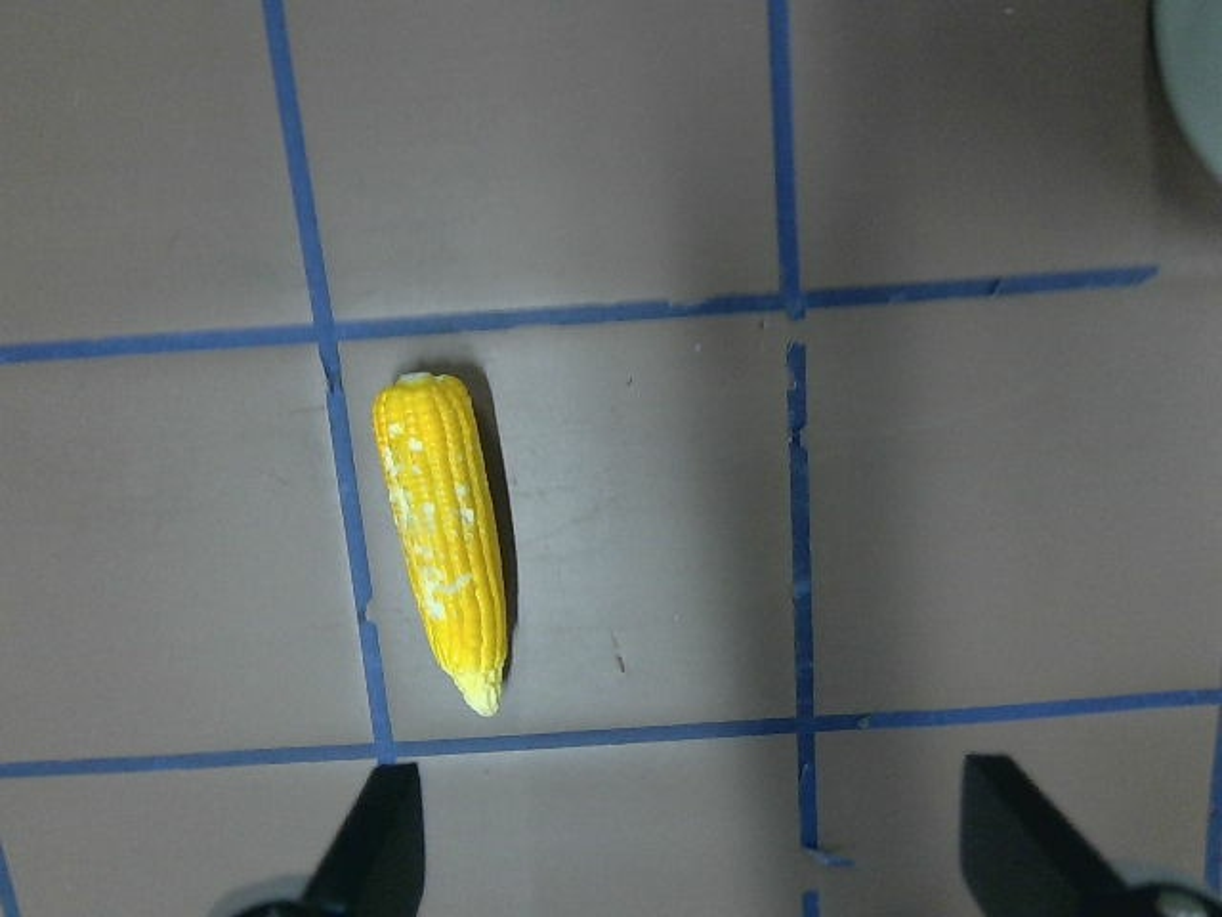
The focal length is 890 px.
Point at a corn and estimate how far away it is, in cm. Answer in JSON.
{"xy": [426, 434], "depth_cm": 41.5}
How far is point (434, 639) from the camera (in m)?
0.451
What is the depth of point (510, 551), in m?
0.479
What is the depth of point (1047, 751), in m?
0.507
